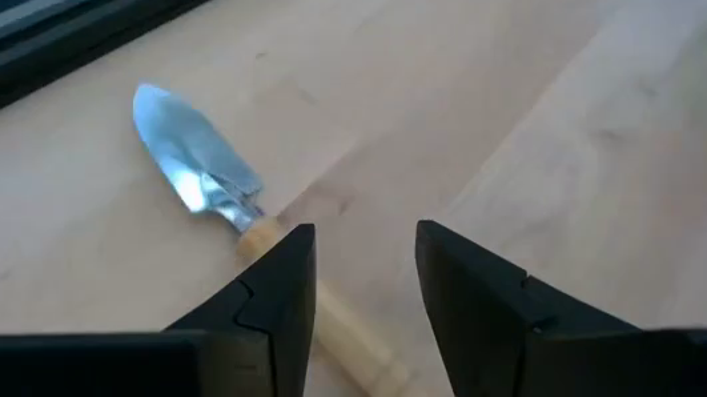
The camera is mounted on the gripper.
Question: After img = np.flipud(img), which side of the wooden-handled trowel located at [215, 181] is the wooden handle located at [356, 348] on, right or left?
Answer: right

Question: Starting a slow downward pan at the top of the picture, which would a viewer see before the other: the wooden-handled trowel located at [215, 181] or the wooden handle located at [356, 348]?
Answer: the wooden-handled trowel

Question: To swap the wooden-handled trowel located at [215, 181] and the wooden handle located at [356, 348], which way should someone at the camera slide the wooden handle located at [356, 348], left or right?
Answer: left

